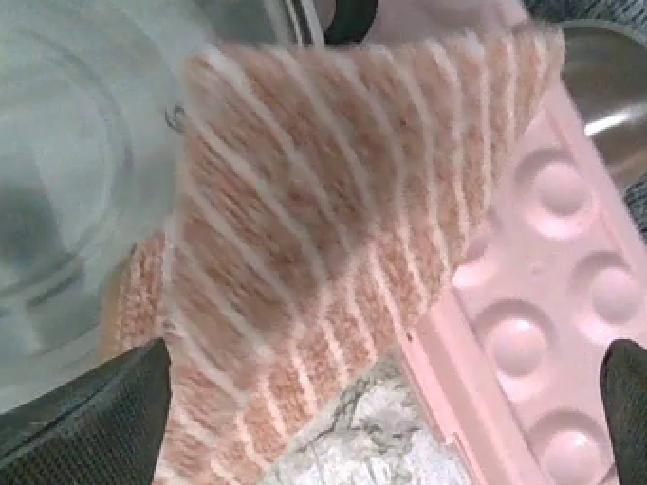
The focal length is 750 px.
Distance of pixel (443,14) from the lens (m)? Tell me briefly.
Measured from the camera, pixel (443,14) is 0.306 meters away.
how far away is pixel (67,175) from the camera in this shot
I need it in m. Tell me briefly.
The estimated depth of pixel (67,175) from the camera is 0.326 meters.
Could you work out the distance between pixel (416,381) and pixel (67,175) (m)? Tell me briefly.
Going straight from pixel (416,381) to pixel (67,175) covers 0.170 meters.
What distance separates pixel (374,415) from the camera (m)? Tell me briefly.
The estimated depth of pixel (374,415) from the camera is 0.326 meters.
